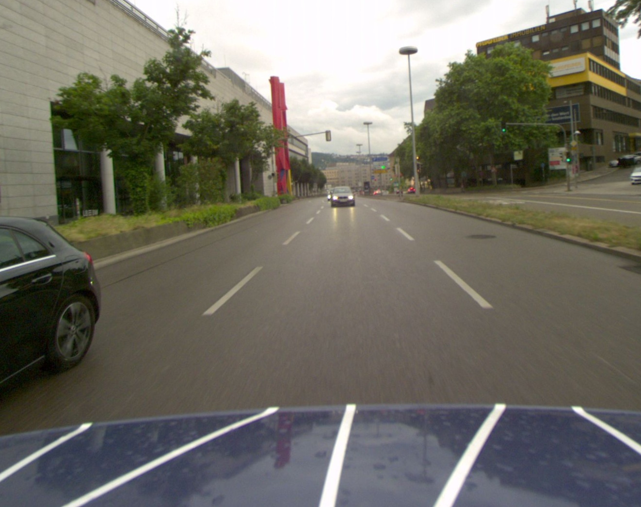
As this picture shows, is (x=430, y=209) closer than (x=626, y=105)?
Yes

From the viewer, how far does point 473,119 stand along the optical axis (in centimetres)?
5099

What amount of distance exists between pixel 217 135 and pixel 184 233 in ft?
54.4

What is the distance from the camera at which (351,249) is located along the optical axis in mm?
10777

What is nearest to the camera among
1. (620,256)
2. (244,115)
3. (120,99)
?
(620,256)

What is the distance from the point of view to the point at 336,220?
19.0 m

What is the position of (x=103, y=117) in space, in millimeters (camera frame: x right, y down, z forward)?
(-8607, -5490, 17748)

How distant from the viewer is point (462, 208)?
19952mm

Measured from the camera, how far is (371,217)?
65.1 ft

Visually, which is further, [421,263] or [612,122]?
[612,122]

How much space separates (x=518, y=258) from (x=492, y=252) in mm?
859

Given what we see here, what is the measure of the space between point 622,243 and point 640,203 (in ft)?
46.7

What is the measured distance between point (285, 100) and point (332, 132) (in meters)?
22.0

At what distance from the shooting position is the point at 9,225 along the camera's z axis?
771 inches

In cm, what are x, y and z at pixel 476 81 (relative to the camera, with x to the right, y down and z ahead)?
(1929, -2084, 5016)

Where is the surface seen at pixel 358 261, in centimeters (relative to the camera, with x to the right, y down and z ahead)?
(83, 14, 916)

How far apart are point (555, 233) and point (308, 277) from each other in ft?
21.6

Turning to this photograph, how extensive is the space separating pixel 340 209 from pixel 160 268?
747 inches

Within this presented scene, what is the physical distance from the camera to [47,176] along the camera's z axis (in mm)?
21674

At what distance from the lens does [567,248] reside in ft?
30.4

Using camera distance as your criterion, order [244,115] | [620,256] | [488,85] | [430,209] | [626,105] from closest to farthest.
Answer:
[620,256]
[430,209]
[244,115]
[488,85]
[626,105]

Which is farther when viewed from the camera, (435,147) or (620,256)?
(435,147)

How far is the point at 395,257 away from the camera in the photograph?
9.27 metres
